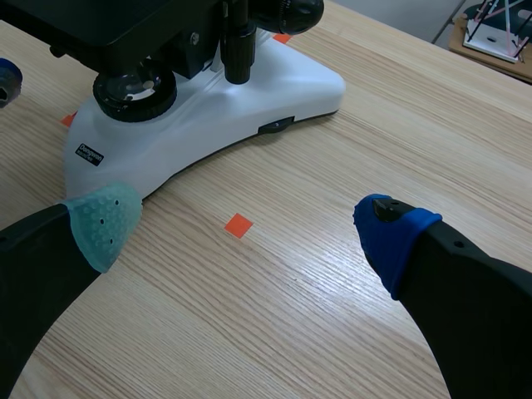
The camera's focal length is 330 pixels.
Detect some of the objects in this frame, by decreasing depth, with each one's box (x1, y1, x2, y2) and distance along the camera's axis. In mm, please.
- orange square sticker: [273, 34, 292, 44]; 435 mm
- orange square sticker: [61, 112, 76, 127]; 344 mm
- orange square sticker: [225, 213, 254, 239]; 302 mm

